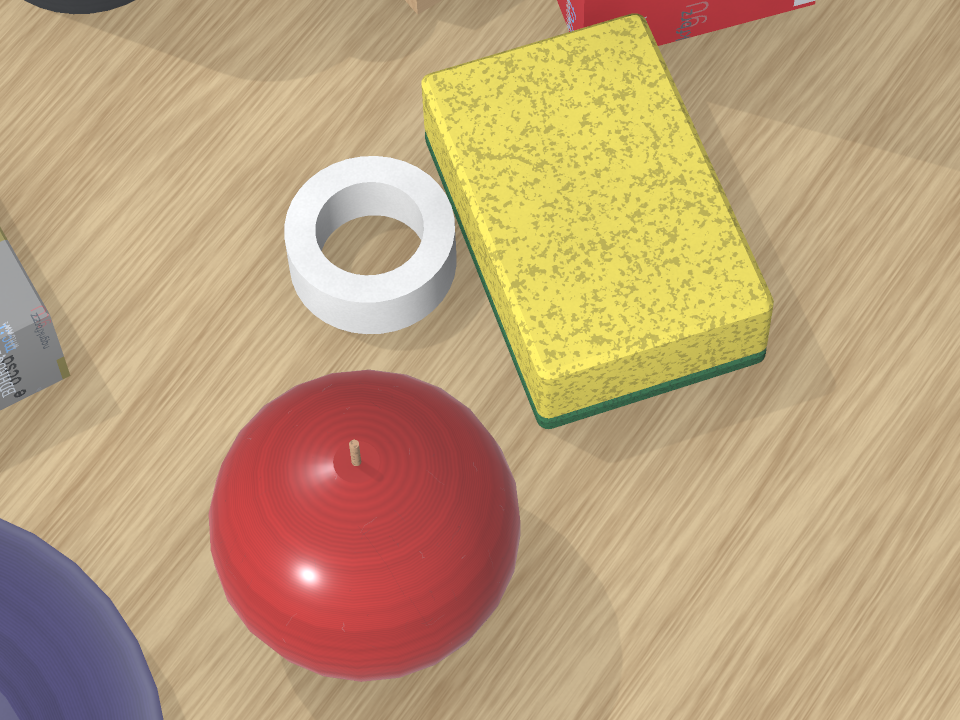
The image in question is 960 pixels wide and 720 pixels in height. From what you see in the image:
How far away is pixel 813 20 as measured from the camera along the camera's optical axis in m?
0.836

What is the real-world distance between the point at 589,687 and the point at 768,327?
11.6 cm

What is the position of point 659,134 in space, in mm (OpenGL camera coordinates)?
(52, 66, -777)

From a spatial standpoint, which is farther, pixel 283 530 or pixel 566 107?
pixel 566 107

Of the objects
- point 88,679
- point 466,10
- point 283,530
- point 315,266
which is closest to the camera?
point 283,530

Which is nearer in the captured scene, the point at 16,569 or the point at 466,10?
the point at 16,569

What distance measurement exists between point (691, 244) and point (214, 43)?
17.6 cm

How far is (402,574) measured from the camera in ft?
2.219

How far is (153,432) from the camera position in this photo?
77.2cm

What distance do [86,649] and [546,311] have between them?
0.158 m

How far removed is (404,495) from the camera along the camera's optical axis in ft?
2.224

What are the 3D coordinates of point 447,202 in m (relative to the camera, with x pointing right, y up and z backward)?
(-0.010, 0.047, -0.785)

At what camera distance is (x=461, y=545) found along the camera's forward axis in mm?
683

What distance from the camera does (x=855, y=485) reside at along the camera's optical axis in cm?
75.9

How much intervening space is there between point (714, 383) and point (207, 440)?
5.85 inches

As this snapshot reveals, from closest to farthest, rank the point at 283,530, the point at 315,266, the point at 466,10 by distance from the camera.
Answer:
the point at 283,530 < the point at 315,266 < the point at 466,10

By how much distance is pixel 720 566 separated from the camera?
0.748m

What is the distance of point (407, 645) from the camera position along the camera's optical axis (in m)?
0.688

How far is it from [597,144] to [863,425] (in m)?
0.112

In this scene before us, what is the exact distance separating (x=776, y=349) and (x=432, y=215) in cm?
10.9

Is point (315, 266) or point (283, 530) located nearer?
point (283, 530)

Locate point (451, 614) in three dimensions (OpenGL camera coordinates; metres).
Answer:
(-0.007, -0.066, -0.688)

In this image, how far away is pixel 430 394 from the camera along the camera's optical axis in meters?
0.703
